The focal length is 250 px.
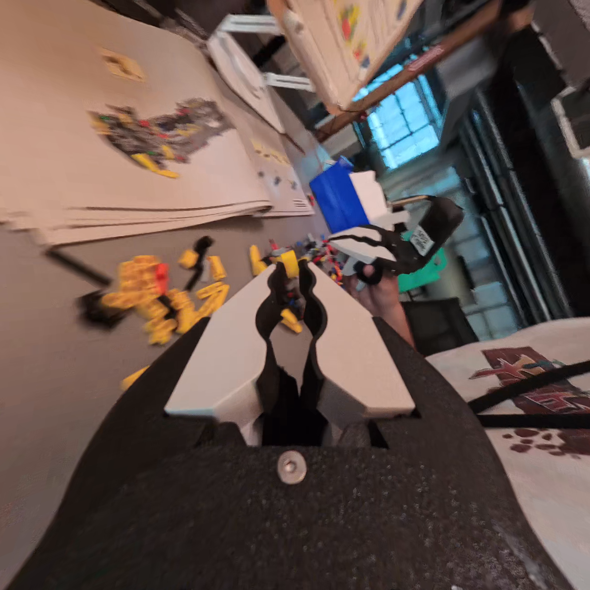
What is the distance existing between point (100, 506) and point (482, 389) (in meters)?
0.34

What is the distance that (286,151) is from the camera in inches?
22.36

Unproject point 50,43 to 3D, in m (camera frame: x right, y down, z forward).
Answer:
(-0.168, -0.173, 0.170)

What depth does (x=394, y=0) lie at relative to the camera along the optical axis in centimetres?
44.4

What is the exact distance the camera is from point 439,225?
13.40 inches

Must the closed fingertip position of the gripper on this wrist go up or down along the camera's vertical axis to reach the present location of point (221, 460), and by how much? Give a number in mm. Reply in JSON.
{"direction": "down", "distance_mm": 48}

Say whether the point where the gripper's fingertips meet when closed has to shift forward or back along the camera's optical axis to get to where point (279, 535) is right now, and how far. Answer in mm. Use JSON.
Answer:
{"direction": "back", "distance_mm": 111}

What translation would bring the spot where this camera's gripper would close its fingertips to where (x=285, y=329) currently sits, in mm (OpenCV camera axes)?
(-12, 58, 154)

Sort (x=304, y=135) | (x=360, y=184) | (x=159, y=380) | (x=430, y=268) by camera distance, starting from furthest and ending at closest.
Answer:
1. (x=430, y=268)
2. (x=304, y=135)
3. (x=360, y=184)
4. (x=159, y=380)

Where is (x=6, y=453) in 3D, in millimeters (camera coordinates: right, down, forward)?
(-115, 63, 99)

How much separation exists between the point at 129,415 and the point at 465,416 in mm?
85

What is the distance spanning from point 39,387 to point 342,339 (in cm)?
13.8

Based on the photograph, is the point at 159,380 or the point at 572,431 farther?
the point at 572,431

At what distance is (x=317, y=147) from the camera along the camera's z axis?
3.050ft

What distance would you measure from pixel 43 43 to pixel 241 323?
0.801ft

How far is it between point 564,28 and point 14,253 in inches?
42.12

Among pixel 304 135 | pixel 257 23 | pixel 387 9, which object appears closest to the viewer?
pixel 257 23

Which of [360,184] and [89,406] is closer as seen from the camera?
[89,406]

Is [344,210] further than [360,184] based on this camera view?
No

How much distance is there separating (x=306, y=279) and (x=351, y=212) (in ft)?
1.82

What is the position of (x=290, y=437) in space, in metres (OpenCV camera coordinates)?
(-0.004, 0.133, 0.231)

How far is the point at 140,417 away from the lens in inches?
2.44

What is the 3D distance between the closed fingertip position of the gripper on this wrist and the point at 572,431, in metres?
0.26

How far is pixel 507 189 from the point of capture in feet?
15.19

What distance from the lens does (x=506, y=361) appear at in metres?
0.29

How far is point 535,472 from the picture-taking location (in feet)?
0.60

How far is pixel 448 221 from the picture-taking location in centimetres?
32.4
